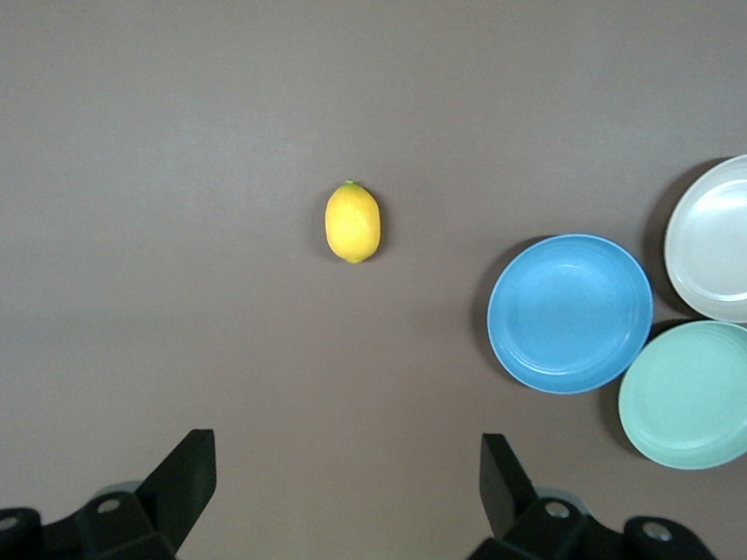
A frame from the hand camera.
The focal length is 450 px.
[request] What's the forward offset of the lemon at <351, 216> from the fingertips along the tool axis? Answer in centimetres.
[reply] Approx. 33.5cm.
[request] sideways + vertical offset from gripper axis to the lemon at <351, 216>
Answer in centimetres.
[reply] Left by 1.8cm, then up by 10.7cm.
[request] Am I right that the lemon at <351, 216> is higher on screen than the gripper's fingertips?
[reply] Yes.
